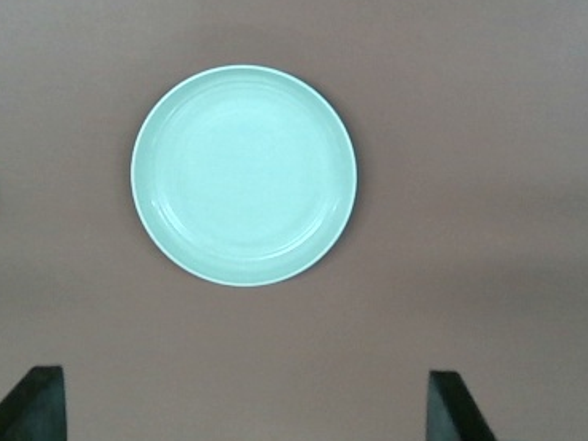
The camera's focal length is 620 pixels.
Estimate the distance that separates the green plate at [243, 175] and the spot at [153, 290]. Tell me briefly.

That's roughly 14.3 centimeters.

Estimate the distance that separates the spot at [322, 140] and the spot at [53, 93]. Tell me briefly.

That's roughly 24.8 centimeters.

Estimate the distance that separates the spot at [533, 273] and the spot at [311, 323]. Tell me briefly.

That's roughly 21.2 centimeters.

